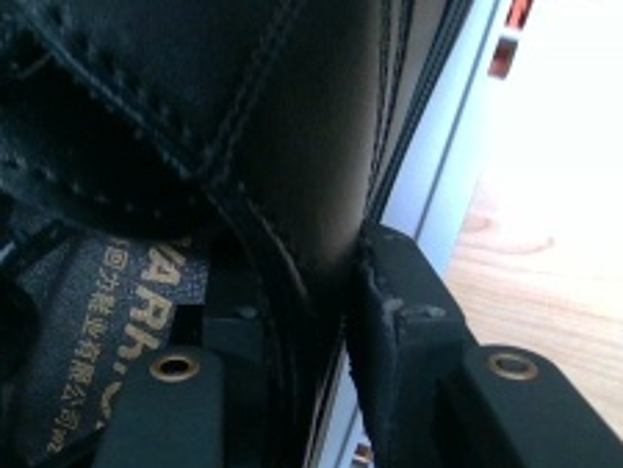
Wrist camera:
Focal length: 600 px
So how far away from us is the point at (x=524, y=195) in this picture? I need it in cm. It's roughly 32 cm from the lens.
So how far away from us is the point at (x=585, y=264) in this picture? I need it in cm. It's roughly 32 cm from the lens.
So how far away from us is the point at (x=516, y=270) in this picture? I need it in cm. It's roughly 32 cm from the lens.
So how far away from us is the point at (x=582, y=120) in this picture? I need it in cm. It's roughly 31 cm from the lens.
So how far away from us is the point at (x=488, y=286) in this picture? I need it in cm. It's roughly 33 cm from the lens.
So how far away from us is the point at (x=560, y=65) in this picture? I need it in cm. It's roughly 31 cm from the lens.
